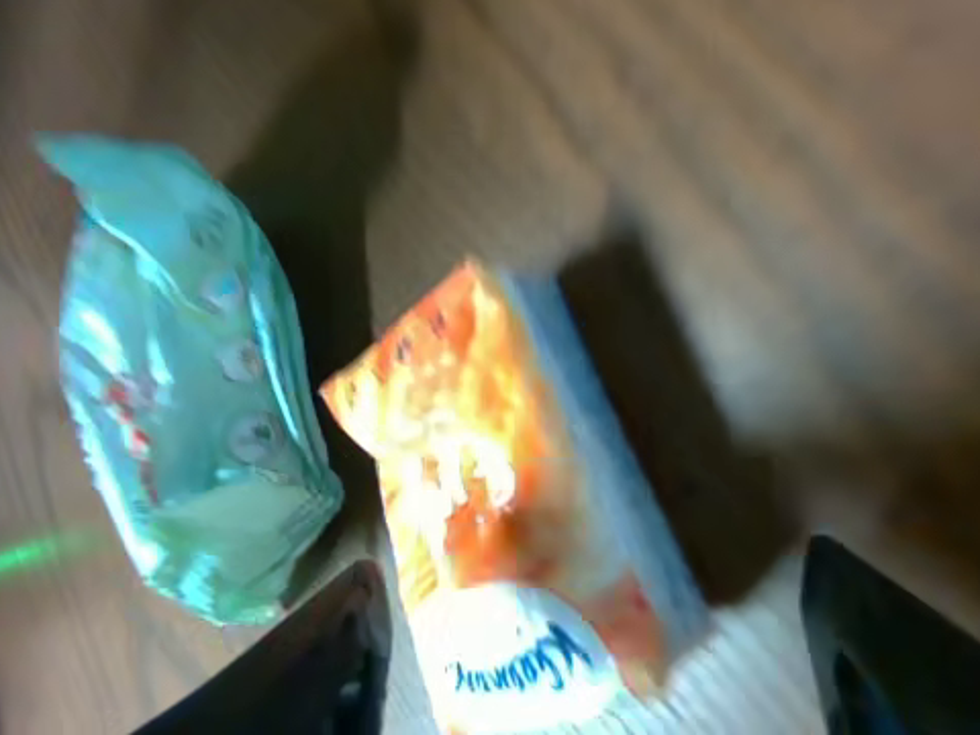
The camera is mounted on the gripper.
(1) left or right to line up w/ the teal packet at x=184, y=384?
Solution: left
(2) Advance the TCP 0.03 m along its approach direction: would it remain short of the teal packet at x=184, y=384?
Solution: Yes
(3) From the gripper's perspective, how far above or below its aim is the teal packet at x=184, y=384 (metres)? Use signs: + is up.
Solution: 0.007
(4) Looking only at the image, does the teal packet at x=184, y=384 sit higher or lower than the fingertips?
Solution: Higher
